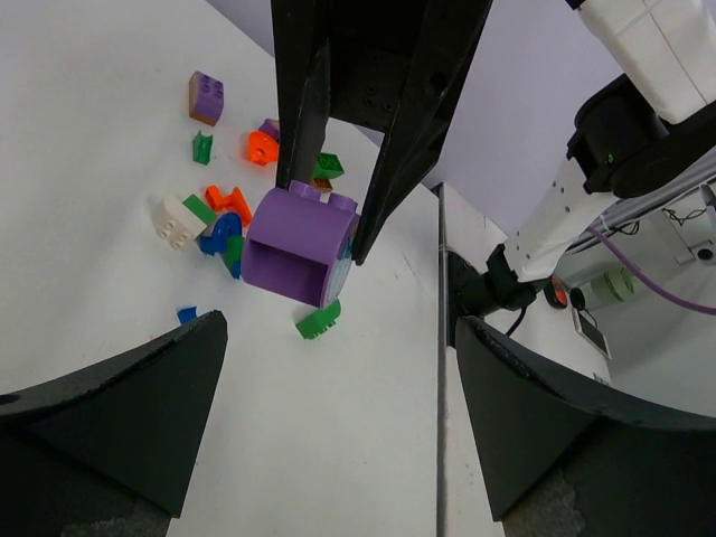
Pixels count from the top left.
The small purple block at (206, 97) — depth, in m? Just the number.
0.505
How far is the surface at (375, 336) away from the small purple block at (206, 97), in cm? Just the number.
34.8
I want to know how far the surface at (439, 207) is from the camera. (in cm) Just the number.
84.6
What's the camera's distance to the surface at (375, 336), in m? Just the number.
0.551
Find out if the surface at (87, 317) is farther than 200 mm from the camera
Yes
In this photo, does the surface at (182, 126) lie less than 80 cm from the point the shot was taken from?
Yes
